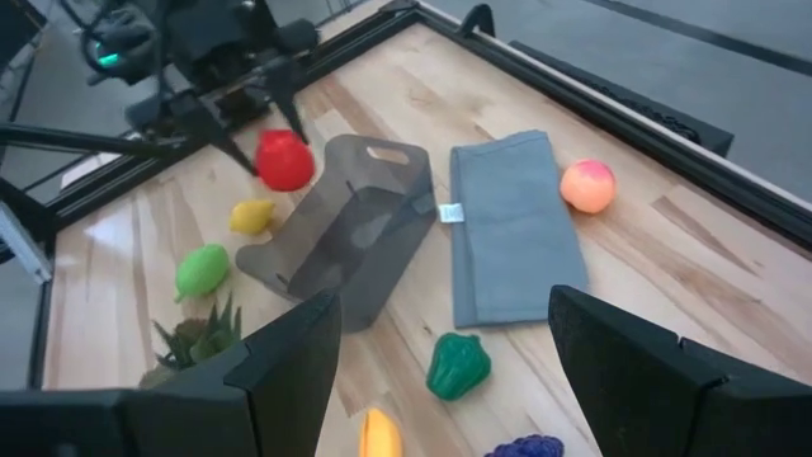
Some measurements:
Prompt: As pictured, is the grey-blue cloth @ (514, 240) to the right or the left of the gripper fingers?
Response: Right.

Prompt: Which way do you shift the gripper sideways to widen the gap between it and the pink-orange peach?
Response: Left.

Prompt: Quick check: if the gripper pushes 200mm straight ahead, do the fingertips go beyond the grey-blue cloth @ (514, 240)?
Response: No.

Prompt: Does a forward move of 600mm take the gripper's fingertips past the pink-orange peach?
Response: Yes.

